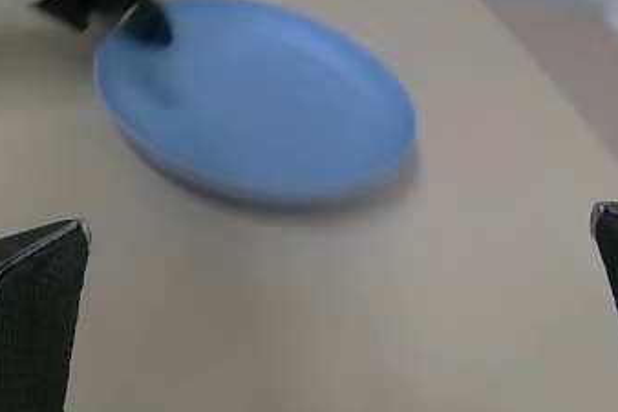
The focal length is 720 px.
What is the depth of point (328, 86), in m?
0.51
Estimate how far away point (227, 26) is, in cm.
50.9
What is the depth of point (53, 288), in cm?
8.6
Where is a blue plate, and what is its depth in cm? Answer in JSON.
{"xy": [255, 97], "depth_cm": 46.4}
